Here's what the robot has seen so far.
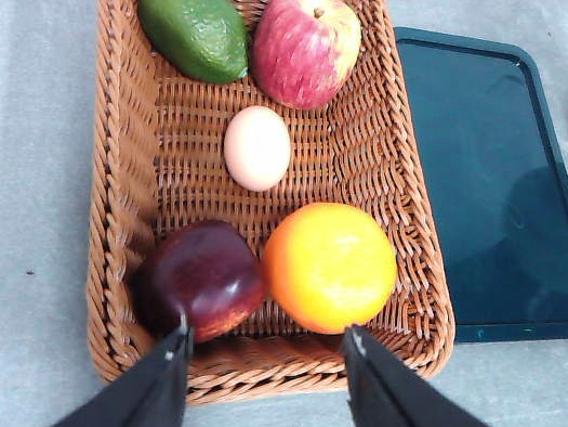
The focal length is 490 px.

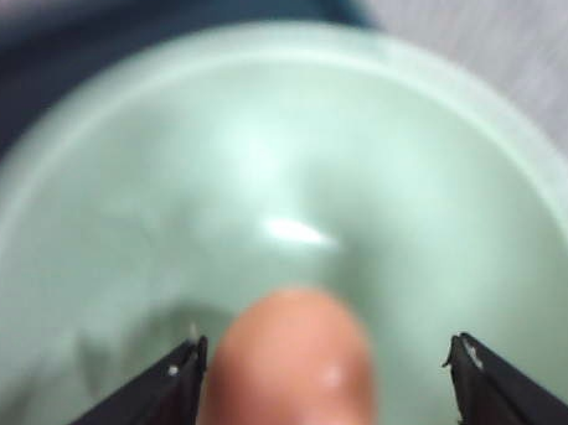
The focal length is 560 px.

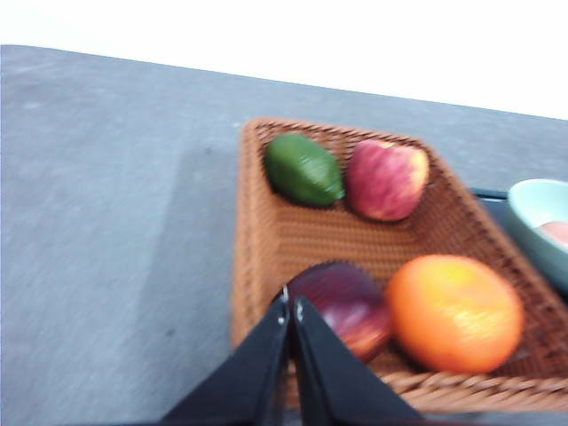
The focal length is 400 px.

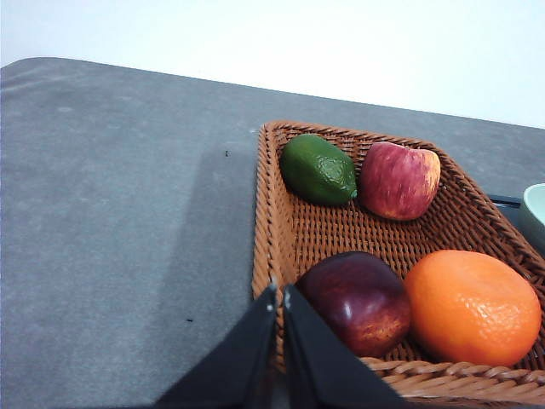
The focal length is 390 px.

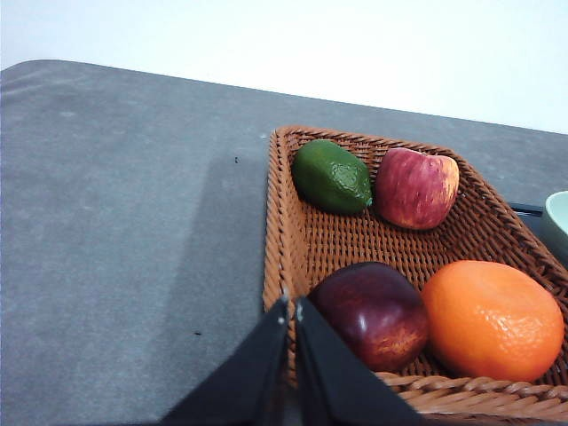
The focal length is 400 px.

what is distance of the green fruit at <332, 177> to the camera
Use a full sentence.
In camera coordinates, the green fruit at <332, 177> has a depth of 0.349 m.

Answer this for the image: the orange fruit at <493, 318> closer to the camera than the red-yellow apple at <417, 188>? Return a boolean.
True

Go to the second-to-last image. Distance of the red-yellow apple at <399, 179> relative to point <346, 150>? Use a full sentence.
The vector from point <346, 150> to the red-yellow apple at <399, 179> has a length of 0.085 m.

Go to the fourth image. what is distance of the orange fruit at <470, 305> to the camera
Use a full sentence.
The distance between the lens and the orange fruit at <470, 305> is 0.211 m.

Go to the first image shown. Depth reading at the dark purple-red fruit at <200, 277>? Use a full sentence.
The scene depth at the dark purple-red fruit at <200, 277> is 0.242 m.

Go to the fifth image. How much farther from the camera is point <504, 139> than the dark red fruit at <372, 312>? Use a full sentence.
Depth-wise, point <504, 139> exceeds the dark red fruit at <372, 312> by 0.486 m.

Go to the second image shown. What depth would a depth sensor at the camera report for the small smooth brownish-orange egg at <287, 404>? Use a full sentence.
The small smooth brownish-orange egg at <287, 404> lies at roughly 0.109 m from the camera.

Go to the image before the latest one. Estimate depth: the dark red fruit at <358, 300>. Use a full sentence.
Measured from the camera, the dark red fruit at <358, 300> is 0.200 m away.

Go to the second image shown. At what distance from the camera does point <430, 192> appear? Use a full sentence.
The distance from the camera to point <430, 192> comes out to 0.156 m.

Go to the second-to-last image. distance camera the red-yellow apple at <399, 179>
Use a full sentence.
The red-yellow apple at <399, 179> sits 0.334 m from the camera.

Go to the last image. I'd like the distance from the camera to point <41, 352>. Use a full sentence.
By my estimate, point <41, 352> is 0.227 m from the camera.

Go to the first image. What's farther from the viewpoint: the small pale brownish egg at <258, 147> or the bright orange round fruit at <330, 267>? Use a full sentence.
Checking the small pale brownish egg at <258, 147> against the bright orange round fruit at <330, 267>, the farther from the camera turns out to be the small pale brownish egg.

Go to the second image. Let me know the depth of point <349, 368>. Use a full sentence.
The z-distance from the camera to point <349, 368> is 0.115 m.

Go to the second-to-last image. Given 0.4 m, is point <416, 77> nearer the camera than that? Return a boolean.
False

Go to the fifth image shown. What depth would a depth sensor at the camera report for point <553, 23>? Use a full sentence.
The distance between the lens and point <553, 23> is 0.656 m.

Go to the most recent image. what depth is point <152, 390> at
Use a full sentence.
Measured from the camera, point <152, 390> is 0.219 m away.

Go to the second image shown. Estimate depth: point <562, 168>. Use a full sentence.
Point <562, 168> has a depth from the camera of 0.216 m.

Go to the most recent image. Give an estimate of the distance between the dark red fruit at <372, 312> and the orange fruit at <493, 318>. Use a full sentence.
Going straight from the dark red fruit at <372, 312> to the orange fruit at <493, 318> covers 0.066 m.

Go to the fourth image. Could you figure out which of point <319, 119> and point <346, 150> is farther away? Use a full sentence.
Of point <319, 119> and point <346, 150>, the more remote from the camera is point <319, 119>.

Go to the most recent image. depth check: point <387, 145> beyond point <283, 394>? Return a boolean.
True

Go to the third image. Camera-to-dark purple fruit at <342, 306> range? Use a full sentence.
The range from the camera to the dark purple fruit at <342, 306> is 0.208 m.

